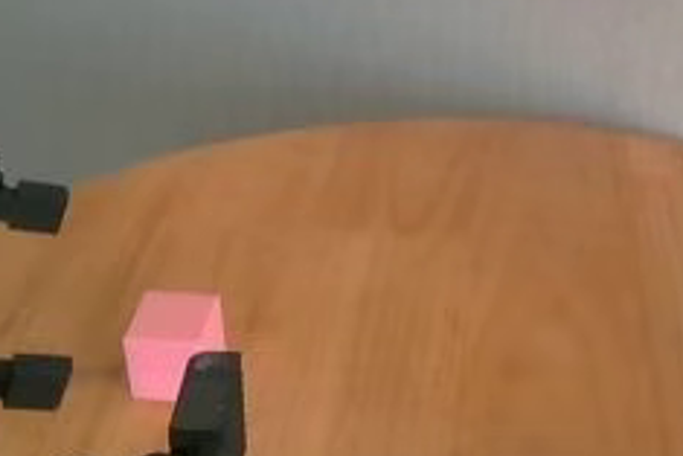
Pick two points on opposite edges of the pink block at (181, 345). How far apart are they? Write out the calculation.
Physical size ~ 3.9 cm
Edge pixels: (123, 345), (225, 345)
Size in pixels = 225 - 123 = 102 px
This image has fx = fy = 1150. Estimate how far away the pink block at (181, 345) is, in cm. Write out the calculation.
Distance from the camera = focal length * physical size / size in pixels = 1150 * 3.9 / 102 = 44.0 cm
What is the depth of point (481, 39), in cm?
67.4
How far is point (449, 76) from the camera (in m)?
0.70
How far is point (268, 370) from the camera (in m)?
0.46
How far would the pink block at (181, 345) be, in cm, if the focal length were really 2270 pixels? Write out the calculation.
Distance from the camera = focal length * physical size / size in pixels = 2270 * 3.9 / 102 = 86.8 cm
